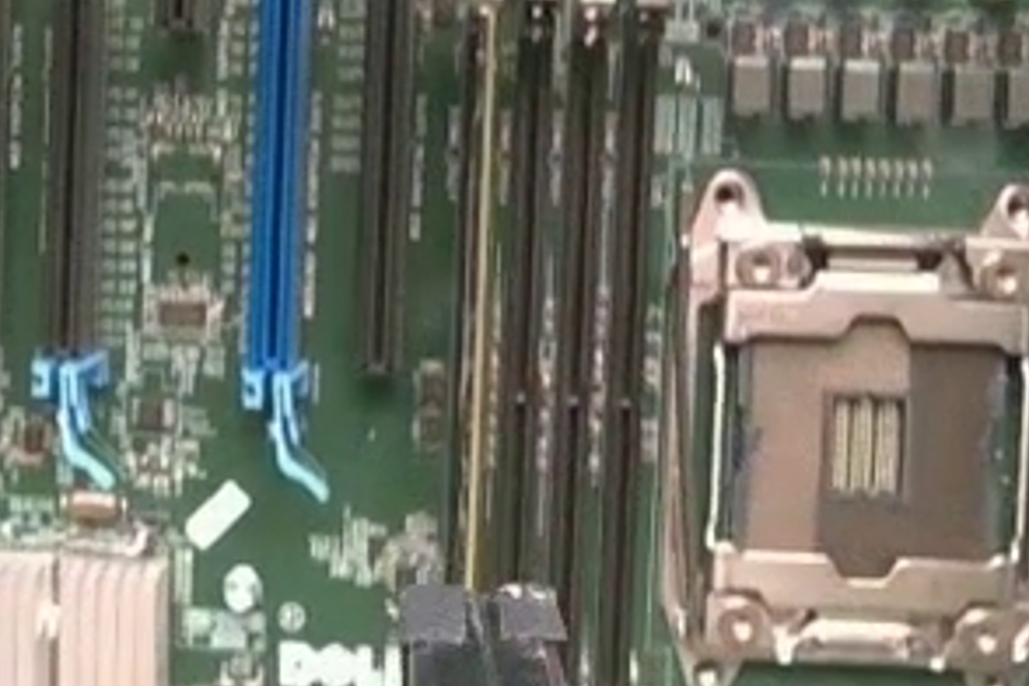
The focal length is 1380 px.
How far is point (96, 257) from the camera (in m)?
0.276
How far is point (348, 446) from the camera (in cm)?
27.5
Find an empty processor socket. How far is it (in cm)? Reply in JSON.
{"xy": [873, 432], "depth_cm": 26.8}
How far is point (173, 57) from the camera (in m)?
0.276
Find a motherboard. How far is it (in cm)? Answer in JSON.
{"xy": [169, 222], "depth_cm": 27.6}
